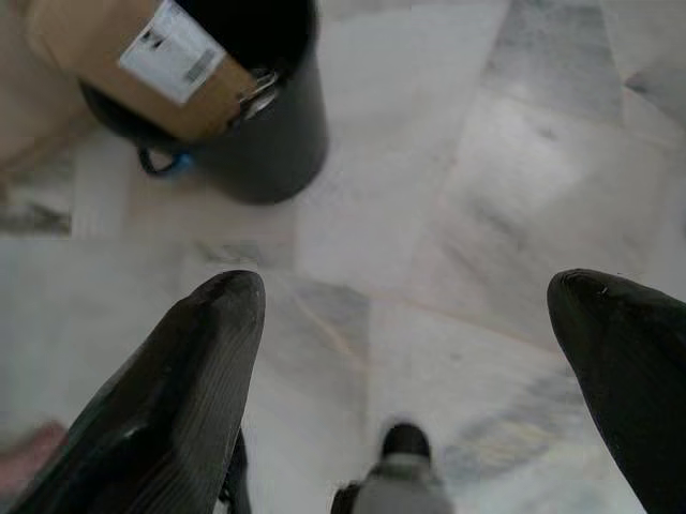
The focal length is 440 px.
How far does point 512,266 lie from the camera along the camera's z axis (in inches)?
26.31

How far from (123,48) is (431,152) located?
466mm

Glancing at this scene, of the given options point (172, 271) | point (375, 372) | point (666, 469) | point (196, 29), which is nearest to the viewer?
point (666, 469)

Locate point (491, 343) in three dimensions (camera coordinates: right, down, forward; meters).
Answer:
(0.221, 0.136, 0.644)

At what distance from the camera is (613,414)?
0.079 meters

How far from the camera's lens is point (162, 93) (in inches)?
21.92

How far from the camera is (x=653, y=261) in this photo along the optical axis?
2.131ft

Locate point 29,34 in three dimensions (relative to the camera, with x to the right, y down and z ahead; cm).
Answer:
(-32.1, -22.3, 44.8)

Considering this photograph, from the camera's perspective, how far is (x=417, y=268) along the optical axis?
2.251ft

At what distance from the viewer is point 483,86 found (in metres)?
0.740

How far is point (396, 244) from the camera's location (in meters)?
0.699

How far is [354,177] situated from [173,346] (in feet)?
2.255

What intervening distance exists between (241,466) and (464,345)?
384mm

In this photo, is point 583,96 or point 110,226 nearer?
point 583,96

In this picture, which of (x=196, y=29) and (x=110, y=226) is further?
(x=110, y=226)

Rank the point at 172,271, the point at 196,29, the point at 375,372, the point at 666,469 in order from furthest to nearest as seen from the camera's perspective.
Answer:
the point at 172,271 → the point at 375,372 → the point at 196,29 → the point at 666,469

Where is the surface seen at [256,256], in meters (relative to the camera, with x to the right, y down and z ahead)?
(-0.145, 0.008, 0.736)

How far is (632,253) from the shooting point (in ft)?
2.148

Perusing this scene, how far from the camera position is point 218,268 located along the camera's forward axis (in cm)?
75.0

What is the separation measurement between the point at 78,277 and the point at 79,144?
270 millimetres

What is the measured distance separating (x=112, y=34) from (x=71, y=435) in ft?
1.762

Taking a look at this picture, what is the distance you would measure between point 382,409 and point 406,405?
37 mm
